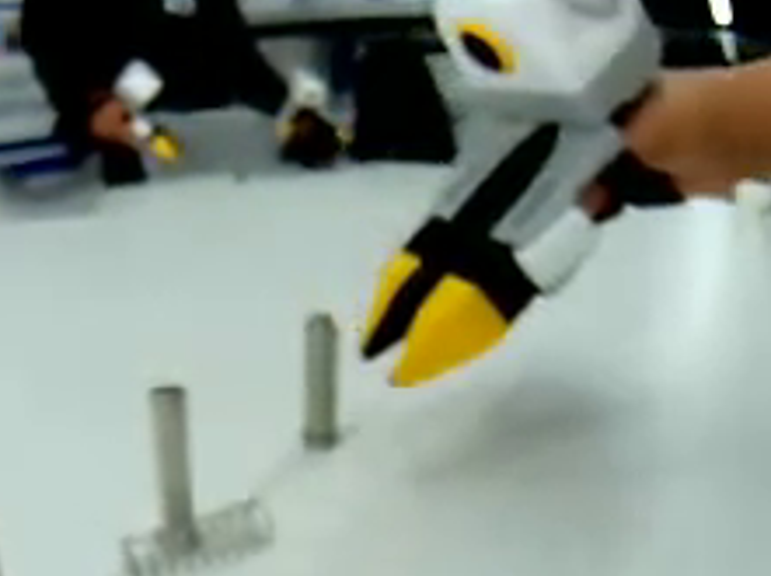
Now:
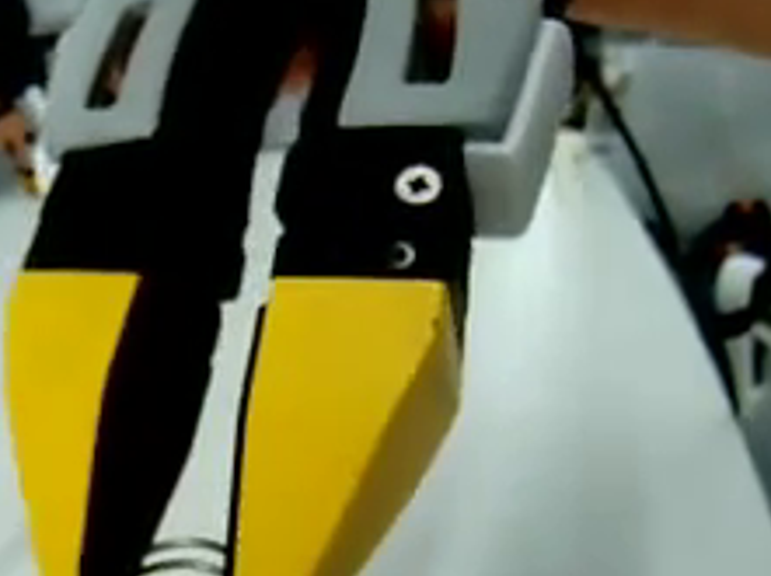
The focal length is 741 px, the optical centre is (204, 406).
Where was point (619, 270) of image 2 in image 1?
out of view
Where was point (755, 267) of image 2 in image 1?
out of view
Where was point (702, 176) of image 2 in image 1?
out of view
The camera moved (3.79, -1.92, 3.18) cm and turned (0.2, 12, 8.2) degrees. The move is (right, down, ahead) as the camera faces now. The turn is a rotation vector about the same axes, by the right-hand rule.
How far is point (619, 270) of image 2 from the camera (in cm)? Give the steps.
Match in image 1: out of view, so can't triangulate
Depth by eye ≈ 54.2 cm
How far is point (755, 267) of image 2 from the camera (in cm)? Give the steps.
Match in image 1: out of view, so can't triangulate
Depth by eye ≈ 76.9 cm
